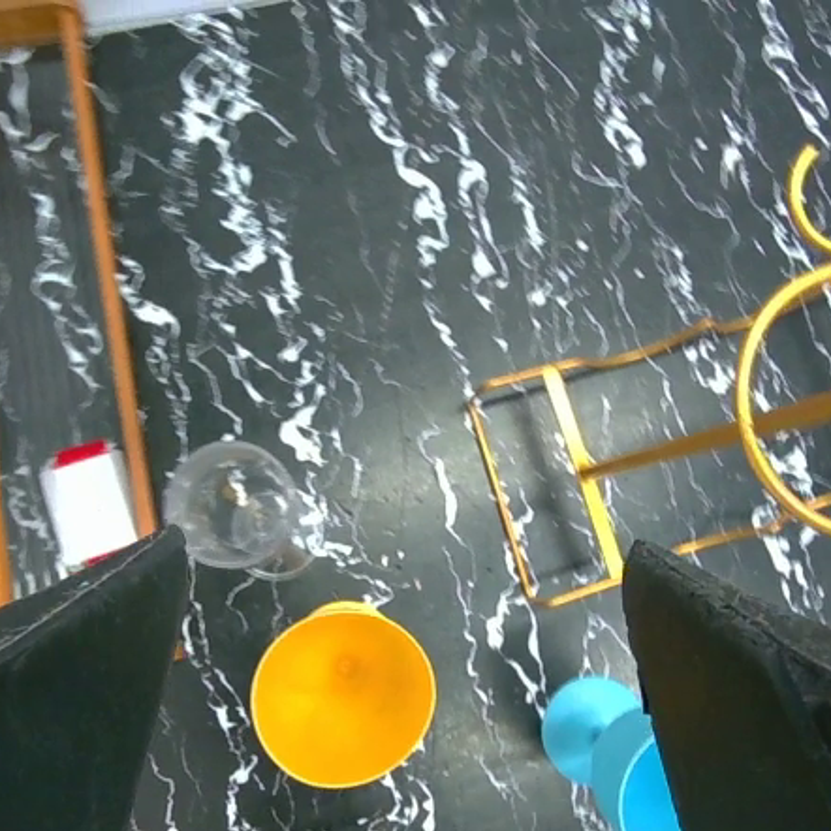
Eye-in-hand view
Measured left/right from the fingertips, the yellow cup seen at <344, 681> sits 3.3cm to the left.
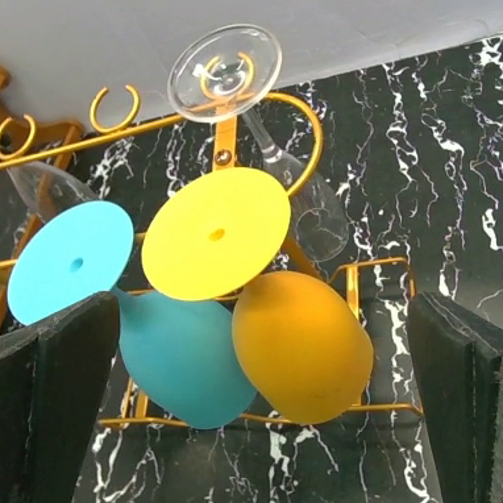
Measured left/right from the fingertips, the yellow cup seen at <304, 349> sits 1.6cm to the right.
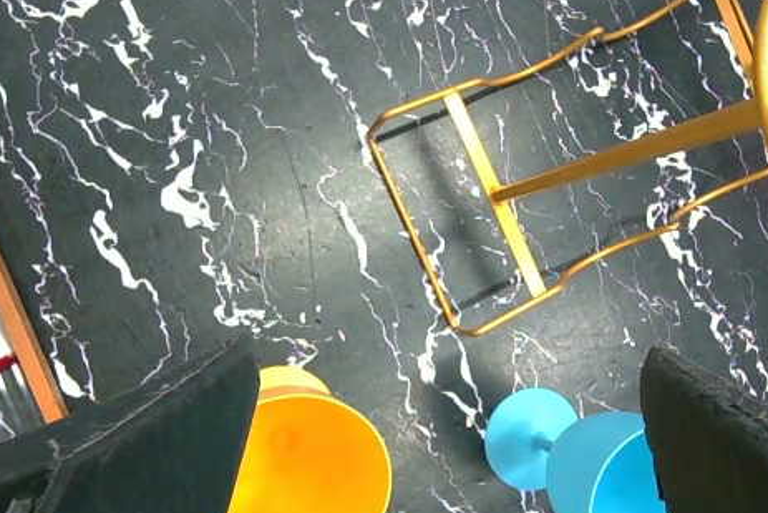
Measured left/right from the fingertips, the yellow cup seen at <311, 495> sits 7.1cm to the left.
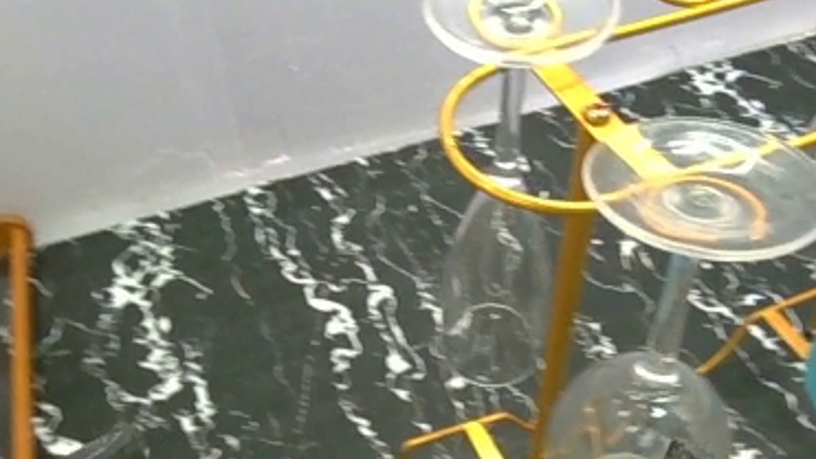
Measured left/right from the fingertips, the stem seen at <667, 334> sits 8.8cm to the right.
